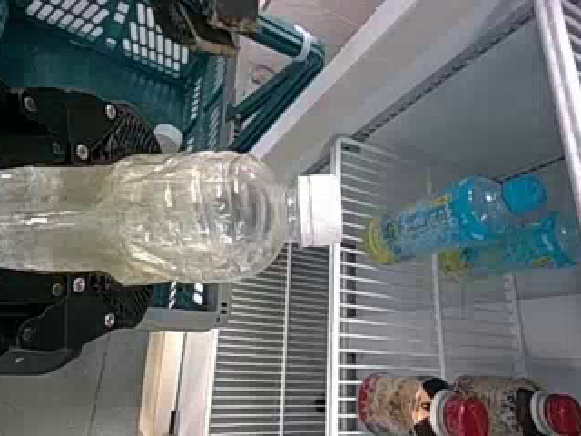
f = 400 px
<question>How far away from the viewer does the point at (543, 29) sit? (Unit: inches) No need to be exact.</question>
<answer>11 inches</answer>
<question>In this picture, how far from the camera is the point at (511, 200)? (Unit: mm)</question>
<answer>352 millimeters</answer>
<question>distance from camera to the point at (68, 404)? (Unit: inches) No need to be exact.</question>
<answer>39 inches</answer>
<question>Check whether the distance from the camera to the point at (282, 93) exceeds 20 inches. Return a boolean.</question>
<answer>false</answer>
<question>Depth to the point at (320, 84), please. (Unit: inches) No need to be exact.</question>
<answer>18 inches</answer>
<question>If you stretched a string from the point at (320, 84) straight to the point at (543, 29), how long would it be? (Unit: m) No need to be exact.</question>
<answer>0.24 meters</answer>
